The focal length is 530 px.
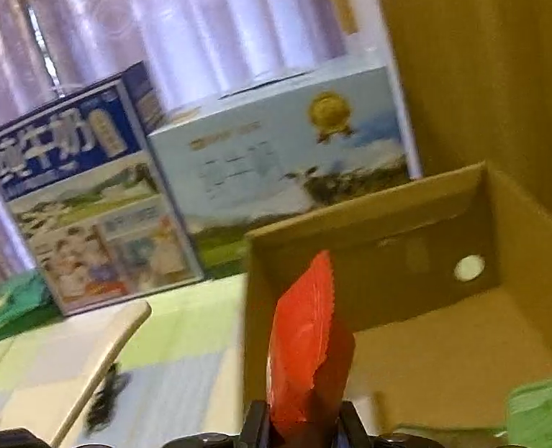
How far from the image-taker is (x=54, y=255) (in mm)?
667

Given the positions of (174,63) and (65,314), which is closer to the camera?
(65,314)

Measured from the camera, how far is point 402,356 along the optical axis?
440 mm

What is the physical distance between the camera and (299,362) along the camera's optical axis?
0.369ft

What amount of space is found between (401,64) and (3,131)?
0.510 meters

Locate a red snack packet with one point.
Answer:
(306,357)

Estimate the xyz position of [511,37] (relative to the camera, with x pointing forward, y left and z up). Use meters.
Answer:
(0.649, -0.312, 0.261)

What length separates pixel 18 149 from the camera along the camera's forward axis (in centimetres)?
60.2

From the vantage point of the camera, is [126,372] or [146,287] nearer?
[126,372]

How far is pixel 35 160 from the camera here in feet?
2.000

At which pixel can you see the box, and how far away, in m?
(487, 220), 0.442 m

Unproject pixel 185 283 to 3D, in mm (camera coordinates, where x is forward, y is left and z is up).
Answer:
(678, 116, -75)

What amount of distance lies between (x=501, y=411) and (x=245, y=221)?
37.1cm

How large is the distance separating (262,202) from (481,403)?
34.3 centimetres

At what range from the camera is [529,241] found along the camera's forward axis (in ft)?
1.208

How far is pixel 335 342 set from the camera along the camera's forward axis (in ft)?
0.378

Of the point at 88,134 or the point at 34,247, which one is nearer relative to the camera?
the point at 88,134

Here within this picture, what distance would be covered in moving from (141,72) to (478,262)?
17.21 inches

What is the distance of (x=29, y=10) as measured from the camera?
1391 mm
